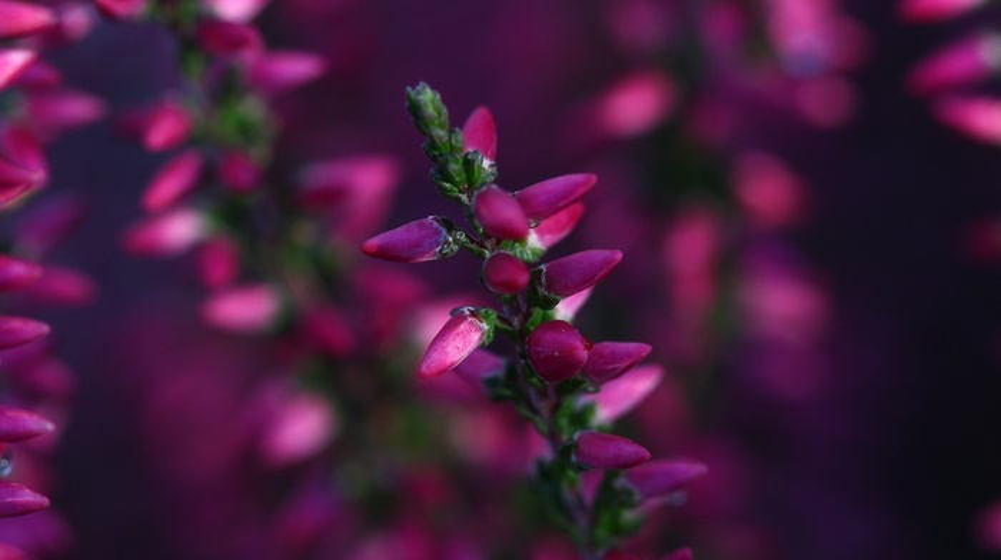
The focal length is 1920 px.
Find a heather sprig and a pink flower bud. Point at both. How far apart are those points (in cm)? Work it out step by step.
Heather sprig: pixel (534, 327), depth ≈ 8.7 cm
Pink flower bud: pixel (412, 242), depth ≈ 8.5 cm
Offset across the image ≈ 0.7 cm
Depth offset = 8.7 − 8.5 = 0.2 cm
Distance = √(offset across the image² + depth offset²) = √(0.7² + 0.2²) = 0.7 cm
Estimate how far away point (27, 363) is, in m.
0.104
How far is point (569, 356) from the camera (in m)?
0.084
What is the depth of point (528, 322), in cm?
8.7
